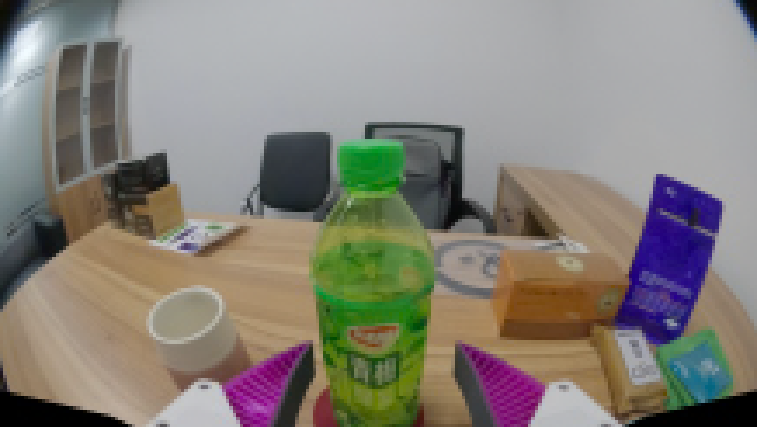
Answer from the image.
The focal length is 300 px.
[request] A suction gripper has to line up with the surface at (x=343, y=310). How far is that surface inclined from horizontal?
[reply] 87°.
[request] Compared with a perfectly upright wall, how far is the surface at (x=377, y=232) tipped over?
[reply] 28°.
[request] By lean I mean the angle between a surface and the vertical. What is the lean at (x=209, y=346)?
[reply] 7°.
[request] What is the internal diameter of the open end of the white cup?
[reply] 6.8 centimeters.
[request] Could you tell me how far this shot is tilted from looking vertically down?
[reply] 69°.
